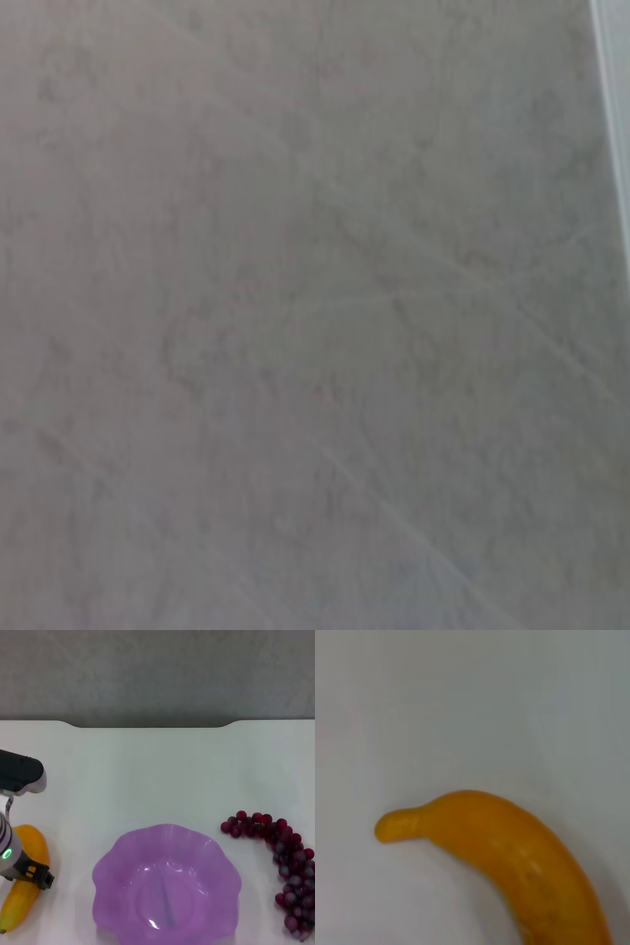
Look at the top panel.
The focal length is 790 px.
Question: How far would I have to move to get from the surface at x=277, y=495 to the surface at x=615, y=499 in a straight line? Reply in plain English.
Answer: Around 8.7 in, point to point.

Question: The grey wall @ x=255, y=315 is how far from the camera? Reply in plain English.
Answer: The grey wall @ x=255, y=315 sits about 20.2 in away.

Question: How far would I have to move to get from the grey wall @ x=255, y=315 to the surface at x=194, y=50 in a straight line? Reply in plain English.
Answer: About 7.1 in.

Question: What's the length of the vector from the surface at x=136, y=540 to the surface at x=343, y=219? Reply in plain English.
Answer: Roughly 9.5 in in a straight line.

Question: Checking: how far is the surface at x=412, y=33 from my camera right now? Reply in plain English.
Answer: 21.4 in.

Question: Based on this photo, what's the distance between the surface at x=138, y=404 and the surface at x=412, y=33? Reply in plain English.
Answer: 12.1 in or so.

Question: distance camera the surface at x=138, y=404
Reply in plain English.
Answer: I'd estimate 19.7 in.

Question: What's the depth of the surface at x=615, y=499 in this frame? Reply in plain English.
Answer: The depth is 20.6 in.

